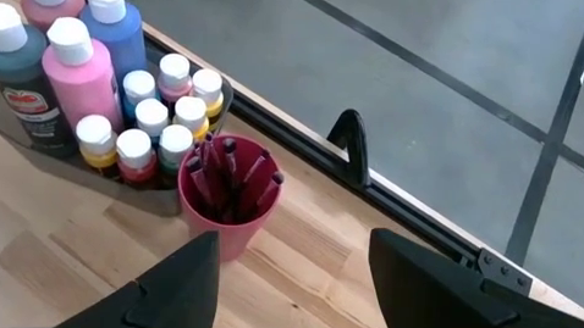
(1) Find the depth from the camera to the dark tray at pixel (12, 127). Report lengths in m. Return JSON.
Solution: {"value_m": 0.33}
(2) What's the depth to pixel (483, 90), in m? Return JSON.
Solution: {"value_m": 1.88}
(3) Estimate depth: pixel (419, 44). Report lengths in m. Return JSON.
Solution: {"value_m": 1.93}
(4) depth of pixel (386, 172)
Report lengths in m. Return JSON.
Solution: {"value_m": 1.53}
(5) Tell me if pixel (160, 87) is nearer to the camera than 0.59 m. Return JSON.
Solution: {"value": true}
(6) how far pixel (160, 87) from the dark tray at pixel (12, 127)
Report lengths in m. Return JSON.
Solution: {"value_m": 0.13}
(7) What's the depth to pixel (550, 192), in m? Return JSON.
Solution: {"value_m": 1.67}
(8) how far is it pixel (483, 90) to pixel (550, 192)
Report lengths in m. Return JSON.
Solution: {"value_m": 0.53}
